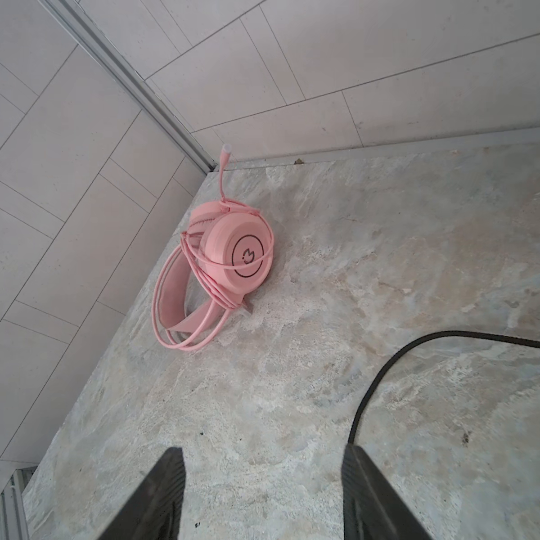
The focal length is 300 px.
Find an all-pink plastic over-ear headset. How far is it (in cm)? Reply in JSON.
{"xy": [227, 239], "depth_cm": 35.9}
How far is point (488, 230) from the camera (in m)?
0.28
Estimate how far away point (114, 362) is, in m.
0.57
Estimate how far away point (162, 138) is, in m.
0.67
